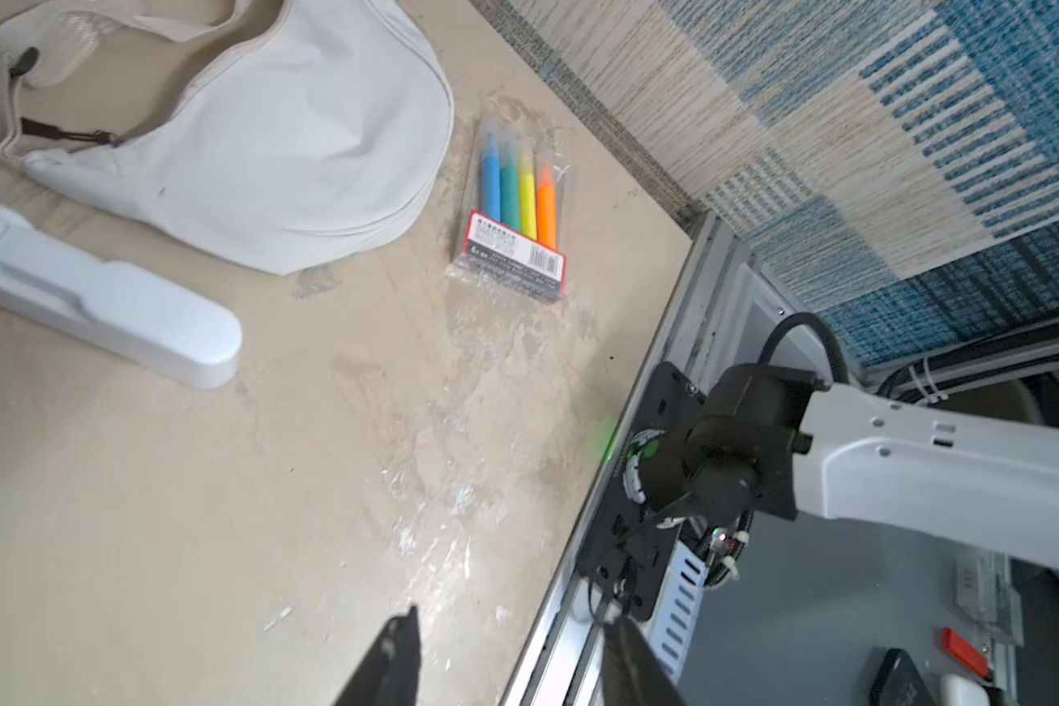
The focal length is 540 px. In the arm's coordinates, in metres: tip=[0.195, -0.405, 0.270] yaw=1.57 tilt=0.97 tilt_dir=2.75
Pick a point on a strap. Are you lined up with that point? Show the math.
Strap: pixel (41, 44)
Going straight down, the gripper lands at: (290, 606)
Gap right in the picture ≈ -0.181 m
Gap up in the picture ≈ 0.280 m
Picture right, in the arm's axes = (cos(yaw), sin(yaw)) = (cos(1.57), sin(1.57)) = (0.001, 1.000)
Picture up, in the arm's axes = (-sin(yaw), cos(yaw)) = (-1.000, 0.001)
Move = gap right × picture right + gap up × picture up = -0.181 × (0.001, 1.000) + 0.280 × (-1.000, 0.001) = (-0.280, -0.181) m
Goal = tip + move = (0.195, -0.405) + (-0.280, -0.181) = (-0.085, -0.586) m
Length of the move = √((-0.280)² + (-0.181)²) = 0.333 m
Lined up (within 0.02 m)? 0.333 ≥ 0.02, so no
